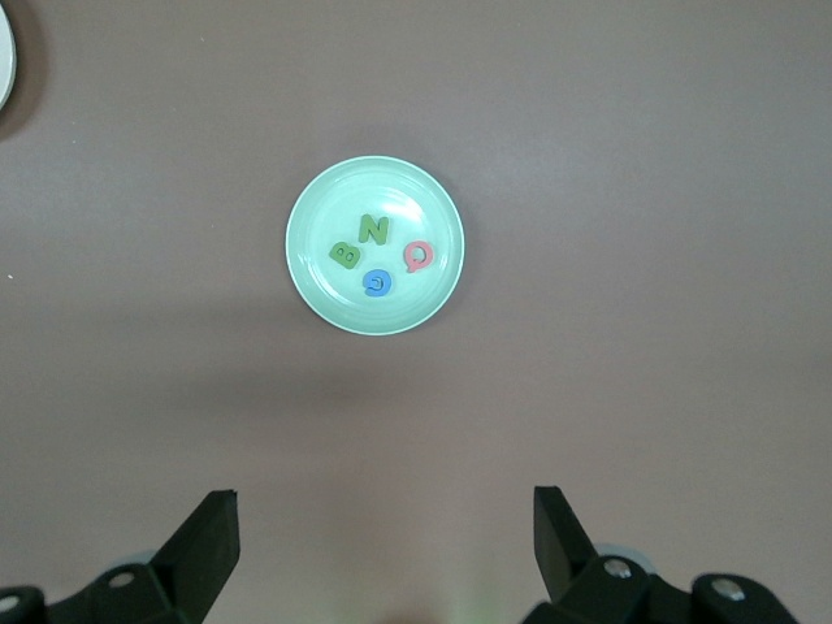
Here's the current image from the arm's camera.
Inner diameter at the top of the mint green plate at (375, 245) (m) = 0.186
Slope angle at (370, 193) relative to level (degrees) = 2
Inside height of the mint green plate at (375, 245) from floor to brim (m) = 0.021
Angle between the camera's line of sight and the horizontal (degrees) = 81
